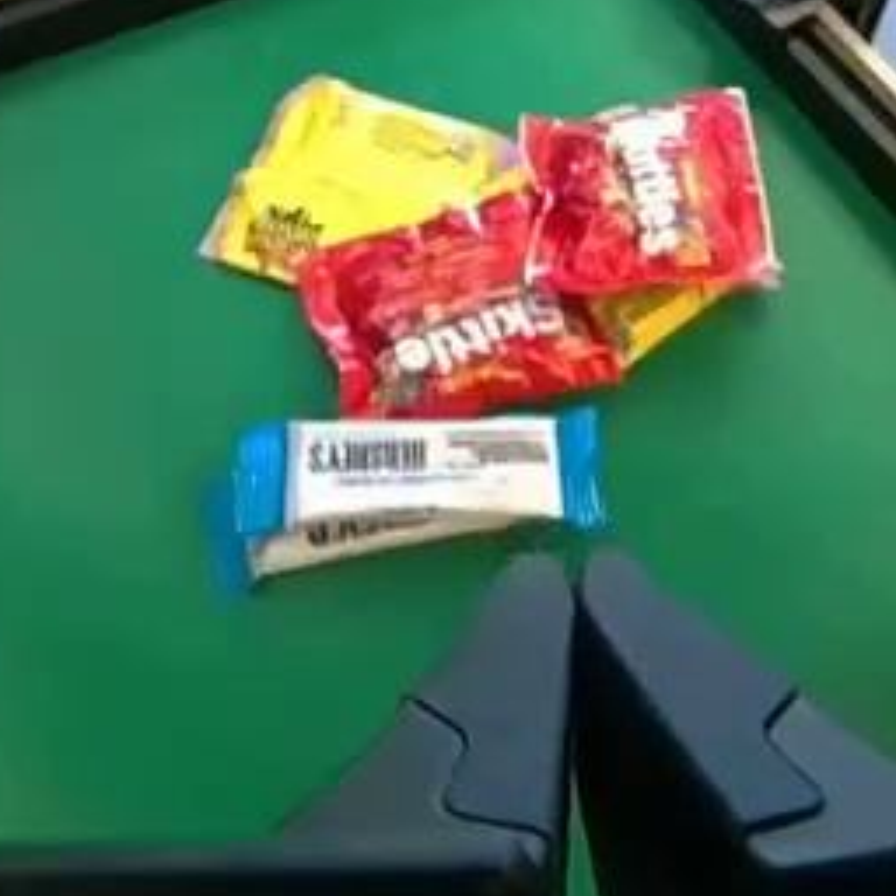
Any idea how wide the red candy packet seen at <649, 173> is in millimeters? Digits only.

65

